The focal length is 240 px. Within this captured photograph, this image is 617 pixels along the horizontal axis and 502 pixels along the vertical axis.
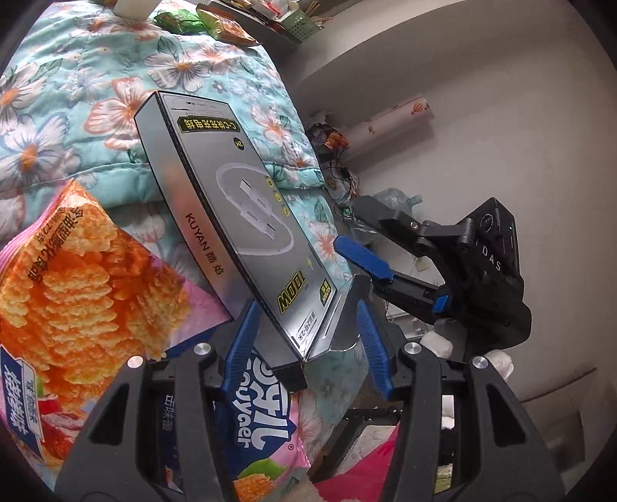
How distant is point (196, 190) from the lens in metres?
0.12

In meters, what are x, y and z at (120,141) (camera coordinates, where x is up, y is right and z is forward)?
(0.065, -0.119, 0.102)

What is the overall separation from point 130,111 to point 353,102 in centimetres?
170.9

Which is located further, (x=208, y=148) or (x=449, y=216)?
(x=449, y=216)

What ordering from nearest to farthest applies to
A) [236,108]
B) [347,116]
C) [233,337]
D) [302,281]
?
[233,337] → [302,281] → [236,108] → [347,116]

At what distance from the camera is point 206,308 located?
0.13m

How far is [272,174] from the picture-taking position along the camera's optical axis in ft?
0.69

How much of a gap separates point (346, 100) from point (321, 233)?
1532 millimetres

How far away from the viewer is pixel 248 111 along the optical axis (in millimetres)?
208

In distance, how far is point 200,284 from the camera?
13.5 cm

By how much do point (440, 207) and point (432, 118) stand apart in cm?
60.0

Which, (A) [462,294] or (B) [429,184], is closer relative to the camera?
(A) [462,294]

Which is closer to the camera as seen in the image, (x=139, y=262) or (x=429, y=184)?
(x=139, y=262)

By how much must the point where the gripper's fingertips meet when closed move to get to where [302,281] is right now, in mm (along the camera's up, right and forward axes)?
(12, -5, 24)

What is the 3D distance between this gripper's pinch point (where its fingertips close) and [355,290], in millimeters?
49

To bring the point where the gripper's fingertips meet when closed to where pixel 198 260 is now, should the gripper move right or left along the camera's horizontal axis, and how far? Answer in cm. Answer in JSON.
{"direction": "left", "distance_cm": 6.4}

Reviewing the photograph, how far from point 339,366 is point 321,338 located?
3.25 inches

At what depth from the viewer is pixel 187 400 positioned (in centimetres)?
4.7

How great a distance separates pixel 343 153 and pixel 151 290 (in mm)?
1524

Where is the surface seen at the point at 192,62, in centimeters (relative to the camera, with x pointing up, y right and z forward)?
(17.6, -11.3, 15.5)

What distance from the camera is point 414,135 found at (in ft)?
4.46

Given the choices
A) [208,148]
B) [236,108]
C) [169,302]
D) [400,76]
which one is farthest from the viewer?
[400,76]

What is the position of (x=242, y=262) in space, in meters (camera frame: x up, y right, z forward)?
(-0.009, -0.036, 0.122)

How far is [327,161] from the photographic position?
4.313ft

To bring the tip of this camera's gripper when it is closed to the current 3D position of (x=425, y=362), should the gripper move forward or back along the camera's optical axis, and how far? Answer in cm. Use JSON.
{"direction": "back", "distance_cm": 6.3}

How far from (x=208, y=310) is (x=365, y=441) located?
646mm

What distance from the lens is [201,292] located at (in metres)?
0.13
